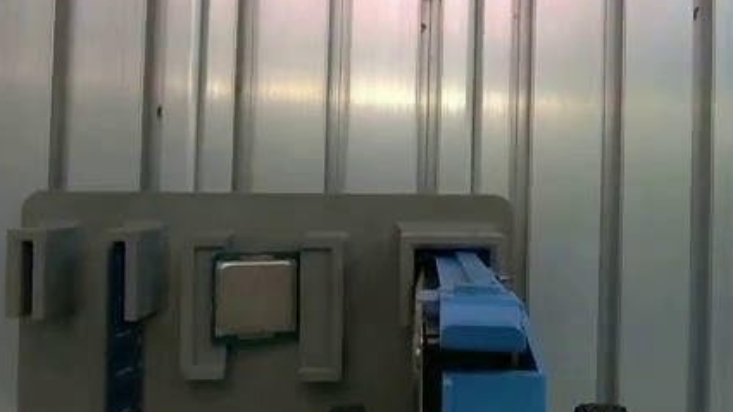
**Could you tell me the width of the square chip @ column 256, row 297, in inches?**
1.3 inches

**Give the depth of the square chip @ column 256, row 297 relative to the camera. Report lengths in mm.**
276 millimeters

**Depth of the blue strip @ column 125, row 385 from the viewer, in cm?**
26.9 centimeters

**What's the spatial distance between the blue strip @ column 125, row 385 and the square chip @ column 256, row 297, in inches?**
2.4 inches

